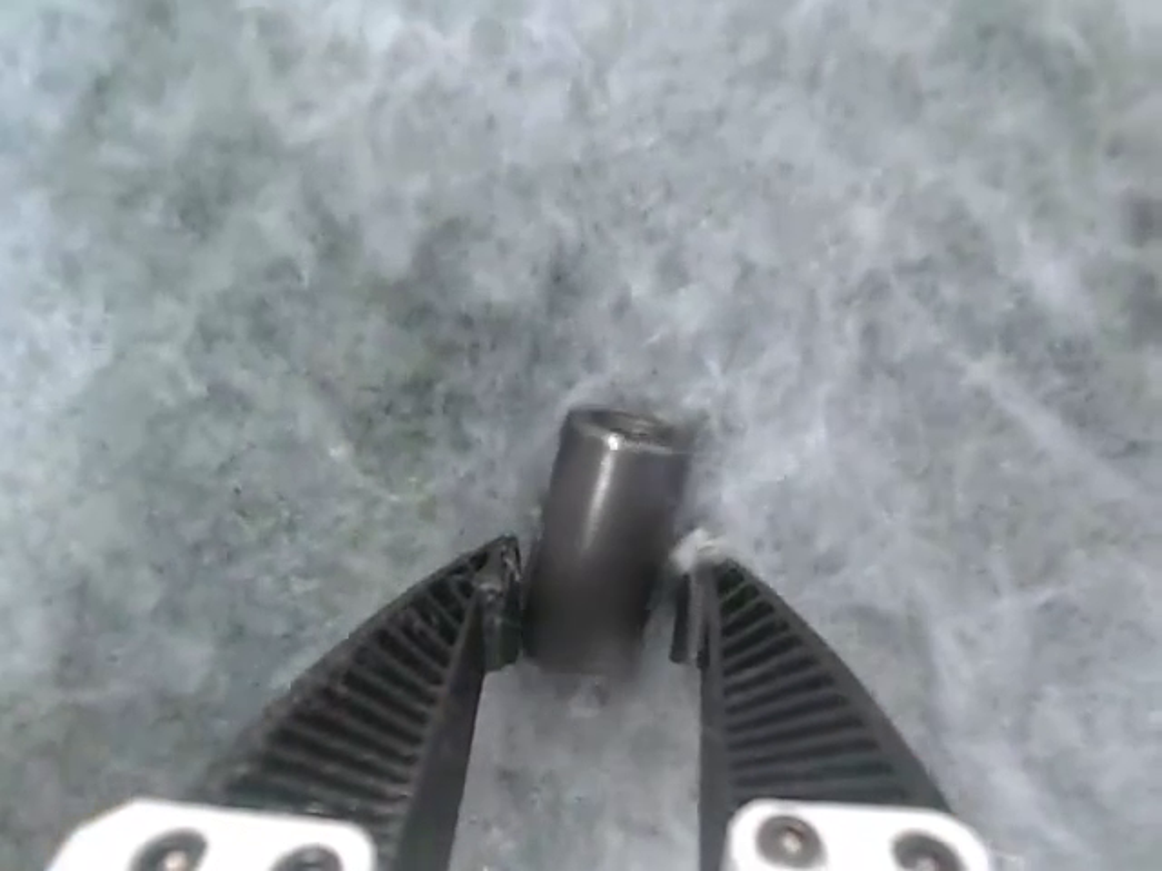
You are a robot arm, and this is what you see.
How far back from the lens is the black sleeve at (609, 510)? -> The black sleeve at (609, 510) has a depth from the camera of 11.7 centimetres.
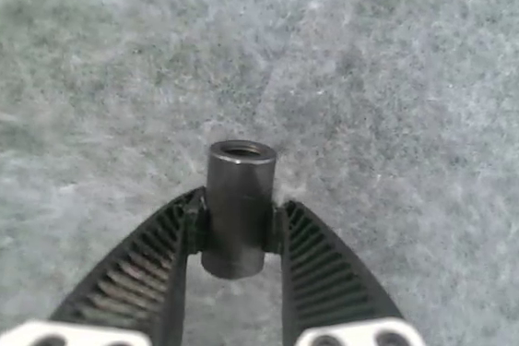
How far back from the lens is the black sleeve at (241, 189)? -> The black sleeve at (241, 189) has a depth from the camera of 11.6 centimetres.
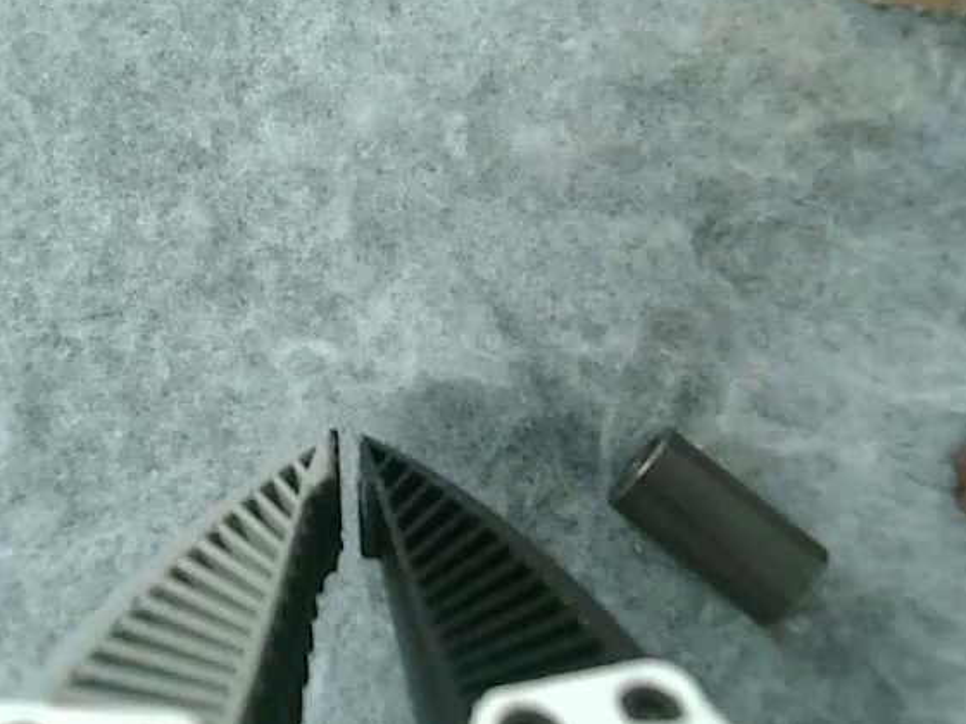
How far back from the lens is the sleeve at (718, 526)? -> The sleeve at (718, 526) has a depth from the camera of 12.6 centimetres.
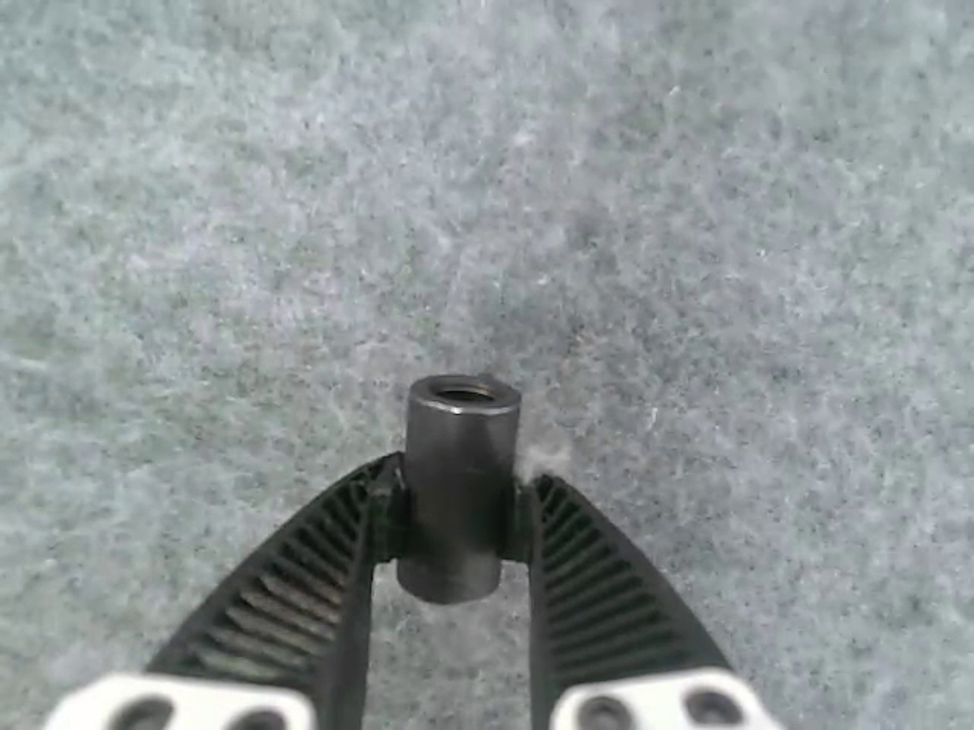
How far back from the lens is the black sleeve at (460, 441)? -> The black sleeve at (460, 441) has a depth from the camera of 11.5 centimetres.
